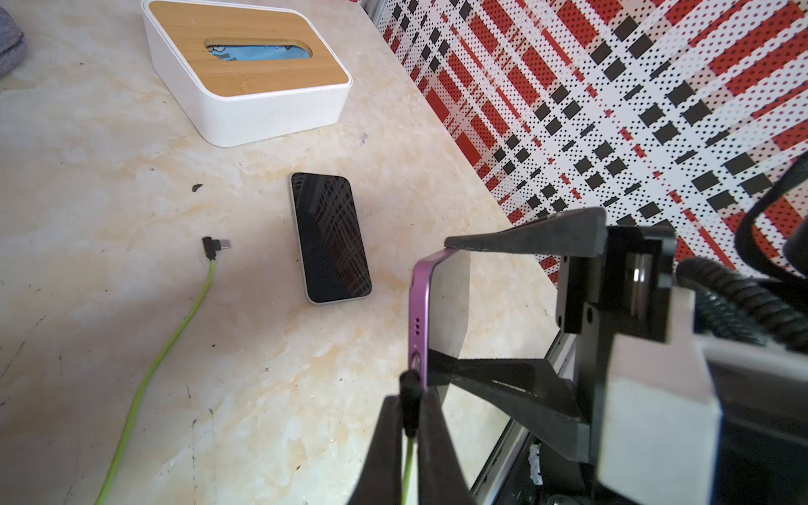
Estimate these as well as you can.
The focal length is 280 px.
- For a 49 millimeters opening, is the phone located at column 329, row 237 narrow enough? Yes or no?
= No
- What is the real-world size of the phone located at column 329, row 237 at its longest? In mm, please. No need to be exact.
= 145
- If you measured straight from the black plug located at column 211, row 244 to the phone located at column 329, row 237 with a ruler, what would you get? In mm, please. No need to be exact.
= 108
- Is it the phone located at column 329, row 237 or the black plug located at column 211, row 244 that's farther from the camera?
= phone
